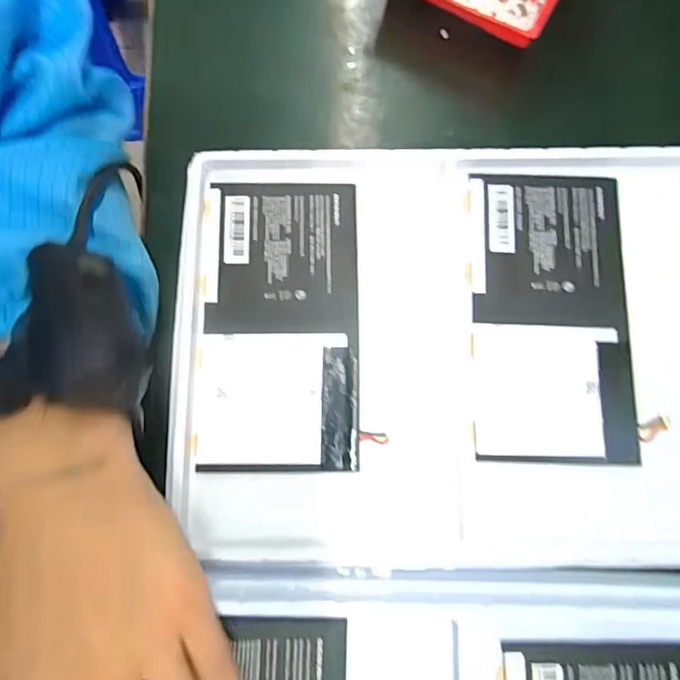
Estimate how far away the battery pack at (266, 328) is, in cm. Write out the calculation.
Edge pixels: (277, 184), (277, 470)
True span ≈ 16.8 cm
Span in pixels = 470 - 184 = 286 px
Focal length ≈ 500 px
Depth = focal length × true span / span in pixels = 500 × 16.8 / 286 = 29.4 cm
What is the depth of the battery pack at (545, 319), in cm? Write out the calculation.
Edge pixels: (550, 176), (558, 461)
True span ≈ 16.9 cm
Span in pixels = √((558 - 550)² + (461 - 176)²) = 285 px
Depth = focal length × true span / span in pixels = 500 × 16.9 / 285 = 29.6 cm
